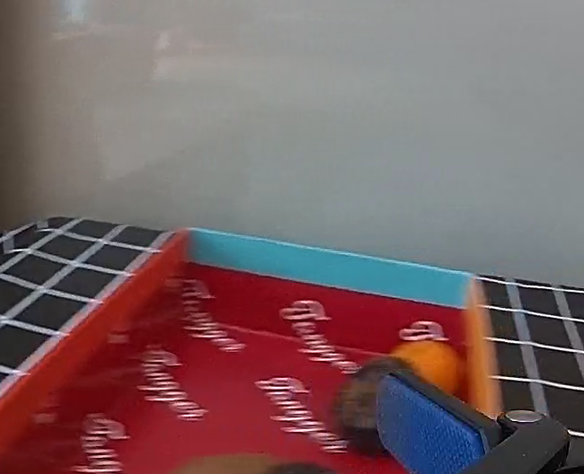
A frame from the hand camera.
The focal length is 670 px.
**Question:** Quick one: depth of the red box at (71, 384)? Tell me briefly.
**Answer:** Seen from the camera, the red box at (71, 384) lies at a depth of 26.2 cm.

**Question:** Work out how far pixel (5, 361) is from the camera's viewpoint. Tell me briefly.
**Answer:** From the lens, pixel (5, 361) is about 33.2 cm away.

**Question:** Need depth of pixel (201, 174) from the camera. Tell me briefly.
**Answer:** The range from the camera to pixel (201, 174) is 57.3 cm.

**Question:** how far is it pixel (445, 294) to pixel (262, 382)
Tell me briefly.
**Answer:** Taking depth into account, pixel (445, 294) and pixel (262, 382) are 11.1 cm apart.

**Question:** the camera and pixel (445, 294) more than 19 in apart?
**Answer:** no

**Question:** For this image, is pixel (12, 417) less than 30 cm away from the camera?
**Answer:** yes

